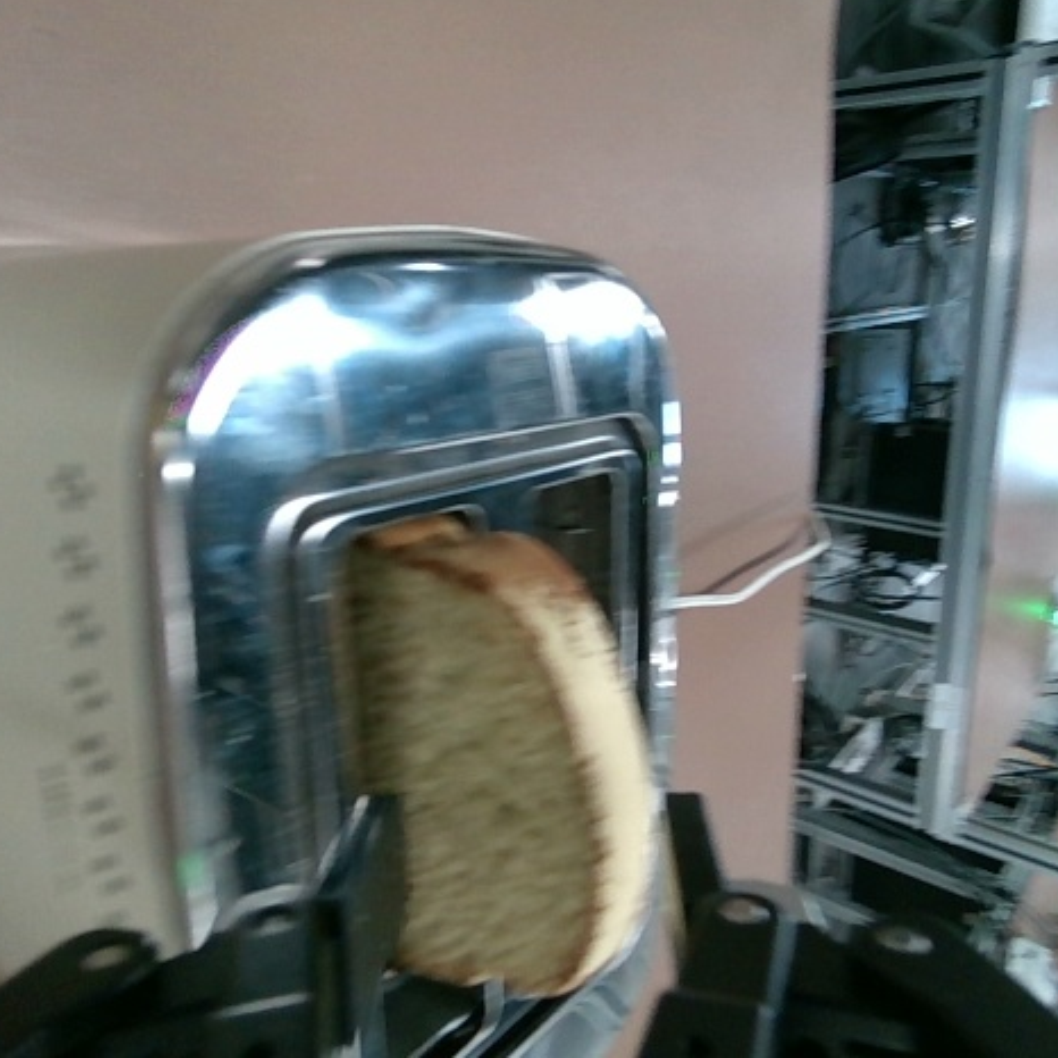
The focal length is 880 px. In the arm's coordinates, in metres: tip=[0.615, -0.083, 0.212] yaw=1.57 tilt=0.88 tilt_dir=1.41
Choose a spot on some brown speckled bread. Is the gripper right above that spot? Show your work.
Brown speckled bread: at (498, 743)
Spot straight below the gripper: (432, 786)
Offset right in the picture ≈ 0.006 m
Offset up in the picture ≈ 0.012 m
Picture right, in the arm's axes = (cos(yaw), sin(yaw)) = (cos(1.57), sin(1.57)) = (0.001, 1.000)
Picture up, in the arm's axes = (-sin(yaw), cos(yaw)) = (-1.000, 0.001)
Move = offset right * picture right + offset up * picture up = 0.006 * (0.001, 1.000) + 0.012 * (-1.000, 0.001) = (-0.012, 0.006) m
Goal = tip + move = (0.615, -0.083) + (-0.012, 0.006) = (0.603, -0.077) m
Length of the move = sqrt((-0.012)^2 + 0.006^2) = 0.013 m
Lined up (within 0.02 m)? 0.013 < 0.02, so yes
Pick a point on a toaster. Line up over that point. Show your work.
Toaster: at (21, 650)
Spot straight below the gripper: (432, 786)
Offset right in the picture ≈ -0.046 m
Offset up in the picture ≈ 0.025 m
Picture right, in the arm's axes = (cos(yaw), sin(yaw)) = (cos(1.57), sin(1.57)) = (0.001, 1.000)
Picture up, in the arm's axes = (-sin(yaw), cos(yaw)) = (-1.000, 0.001)
Move = offset right * picture right + offset up * picture up = -0.046 * (0.001, 1.000) + 0.025 * (-1.000, 0.001) = (-0.025, -0.046) m
Goal = tip + move = (0.615, -0.083) + (-0.025, -0.046) = (0.590, -0.129) m
Length of the move = sqrt((-0.025)^2 + (-0.046)^2) = 0.052 m
Lined up before moving (within 0.02 m)? 0.052 >= 0.02, so no
